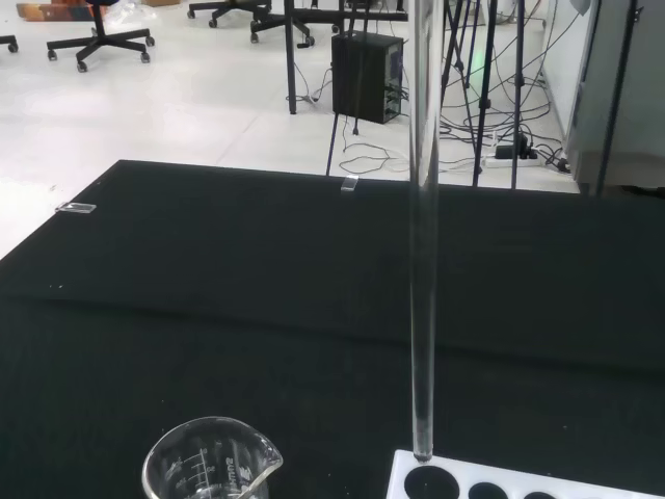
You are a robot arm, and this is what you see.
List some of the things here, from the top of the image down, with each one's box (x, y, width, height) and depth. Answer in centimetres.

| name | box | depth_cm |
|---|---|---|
| black office chair | [47, 0, 108, 73] | 387.6 |
| black tripod | [595, 0, 49, 198] | 212.5 |
| black computer tower | [331, 31, 72, 93] | 290.8 |
| black office chair | [0, 35, 19, 18] | 403.6 |
| black power adapter | [495, 132, 42, 28] | 282.6 |
| glass beaker | [141, 417, 142, 82] | 39.1 |

